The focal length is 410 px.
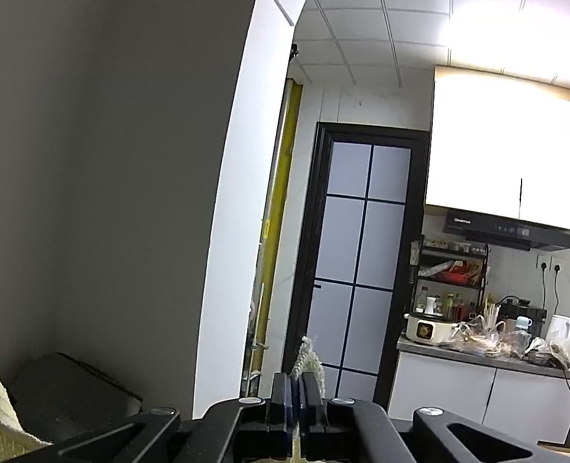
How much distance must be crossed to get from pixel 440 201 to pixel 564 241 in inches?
27.22

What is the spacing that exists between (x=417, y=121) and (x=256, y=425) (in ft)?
8.23

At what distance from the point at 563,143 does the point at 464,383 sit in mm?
1310

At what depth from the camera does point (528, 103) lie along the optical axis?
1.75 metres

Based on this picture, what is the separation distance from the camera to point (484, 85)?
1.84 m

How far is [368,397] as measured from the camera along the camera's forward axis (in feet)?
7.64

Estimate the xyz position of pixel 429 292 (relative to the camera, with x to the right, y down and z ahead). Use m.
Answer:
(0.805, 0.327, 2.135)

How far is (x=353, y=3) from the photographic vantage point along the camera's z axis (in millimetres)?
1572

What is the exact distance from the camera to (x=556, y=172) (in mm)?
1670

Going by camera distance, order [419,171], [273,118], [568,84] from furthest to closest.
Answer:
1. [419,171]
2. [568,84]
3. [273,118]

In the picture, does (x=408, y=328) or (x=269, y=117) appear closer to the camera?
(x=269, y=117)

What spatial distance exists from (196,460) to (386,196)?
2.44 metres

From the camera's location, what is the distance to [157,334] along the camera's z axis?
0.81 m

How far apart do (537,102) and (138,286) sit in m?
2.02

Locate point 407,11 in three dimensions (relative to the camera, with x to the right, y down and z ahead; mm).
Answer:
(522, -991, 1539)

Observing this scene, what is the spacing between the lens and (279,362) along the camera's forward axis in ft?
8.09

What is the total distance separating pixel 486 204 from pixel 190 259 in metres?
1.55

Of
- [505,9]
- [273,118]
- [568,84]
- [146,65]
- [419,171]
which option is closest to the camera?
[146,65]

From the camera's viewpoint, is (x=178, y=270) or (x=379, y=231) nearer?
(x=178, y=270)

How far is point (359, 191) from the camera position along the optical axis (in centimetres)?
246.8

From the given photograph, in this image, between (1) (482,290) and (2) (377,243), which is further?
(2) (377,243)

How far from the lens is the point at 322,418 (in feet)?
0.32

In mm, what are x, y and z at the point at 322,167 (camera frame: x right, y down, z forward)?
(234, -404, 2525)
